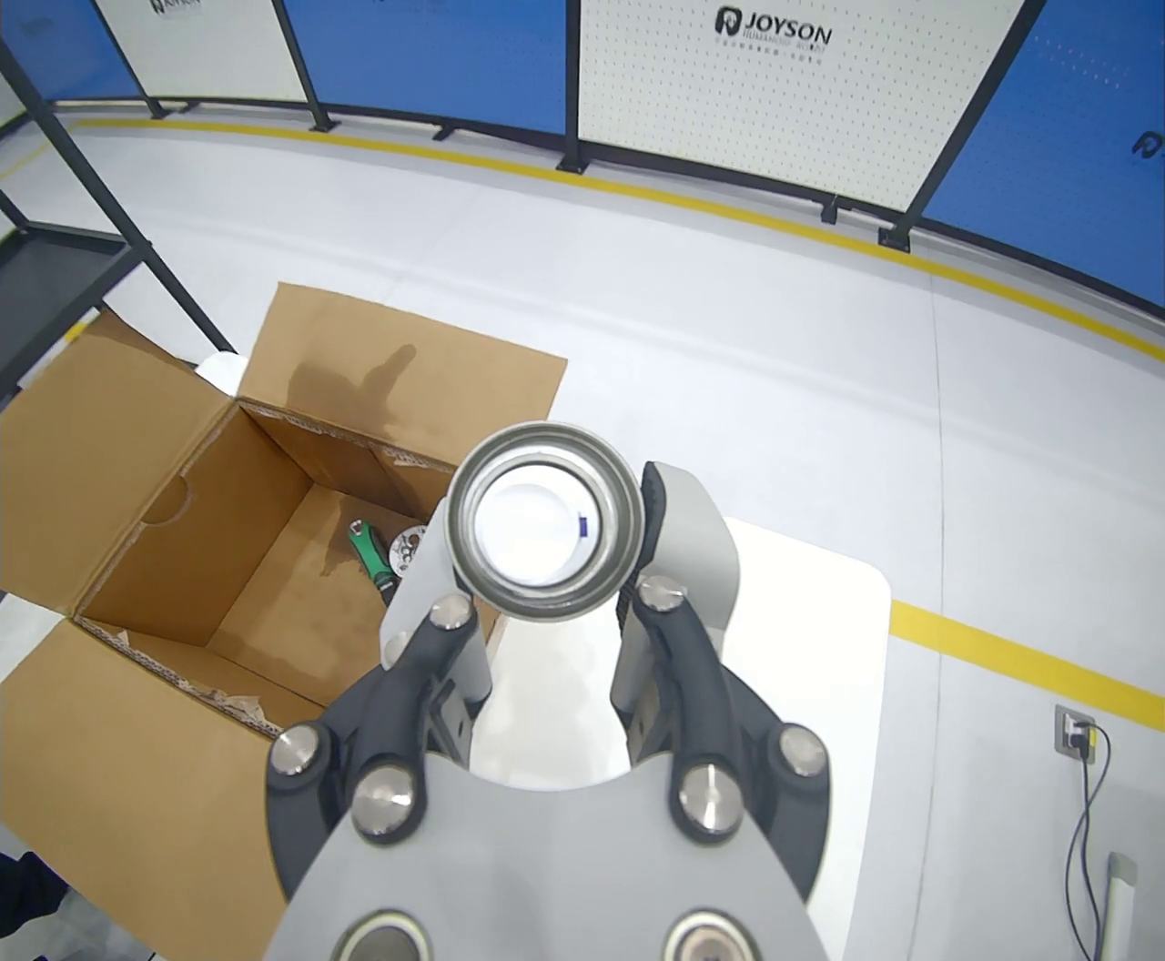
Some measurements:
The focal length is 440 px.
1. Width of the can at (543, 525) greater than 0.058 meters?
no
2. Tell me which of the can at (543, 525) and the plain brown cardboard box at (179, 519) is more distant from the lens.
the plain brown cardboard box
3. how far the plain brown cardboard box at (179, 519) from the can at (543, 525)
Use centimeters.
46.5 centimeters
